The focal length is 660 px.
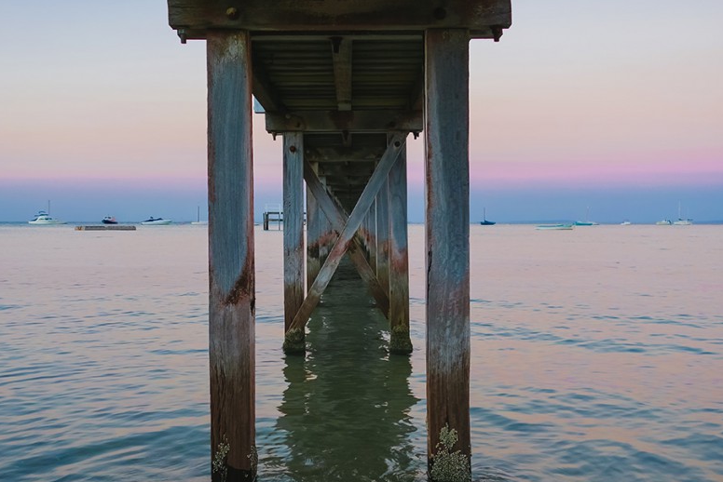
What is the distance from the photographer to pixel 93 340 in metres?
11.5

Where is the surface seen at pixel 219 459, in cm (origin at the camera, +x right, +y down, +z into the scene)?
(-98, 151, 445)

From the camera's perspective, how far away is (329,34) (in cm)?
481

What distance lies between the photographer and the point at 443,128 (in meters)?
4.44

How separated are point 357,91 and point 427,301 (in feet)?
15.6

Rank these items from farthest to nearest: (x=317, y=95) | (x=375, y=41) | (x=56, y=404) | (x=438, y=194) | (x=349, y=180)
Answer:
(x=349, y=180), (x=317, y=95), (x=56, y=404), (x=375, y=41), (x=438, y=194)

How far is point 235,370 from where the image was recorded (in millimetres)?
4371

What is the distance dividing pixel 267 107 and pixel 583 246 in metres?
53.2

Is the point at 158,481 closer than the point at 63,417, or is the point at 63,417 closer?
the point at 158,481

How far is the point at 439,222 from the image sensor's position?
14.5ft

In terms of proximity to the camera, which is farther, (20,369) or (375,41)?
(20,369)

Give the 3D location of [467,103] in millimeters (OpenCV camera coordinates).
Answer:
(700, -910, 4444)

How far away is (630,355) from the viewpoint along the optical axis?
1037cm

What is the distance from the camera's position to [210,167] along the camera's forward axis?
4398mm

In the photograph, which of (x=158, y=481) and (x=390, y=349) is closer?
(x=158, y=481)

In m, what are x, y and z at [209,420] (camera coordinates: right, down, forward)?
(-1.55, 1.83, 6.59)

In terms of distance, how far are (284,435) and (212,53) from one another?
3489 millimetres

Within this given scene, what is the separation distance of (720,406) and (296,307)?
5975mm

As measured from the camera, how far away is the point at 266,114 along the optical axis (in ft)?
31.0

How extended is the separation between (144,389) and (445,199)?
17.1 ft

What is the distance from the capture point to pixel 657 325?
13.7 m

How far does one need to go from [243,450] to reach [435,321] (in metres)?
1.59

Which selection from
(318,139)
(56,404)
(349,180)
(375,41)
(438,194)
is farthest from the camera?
(349,180)
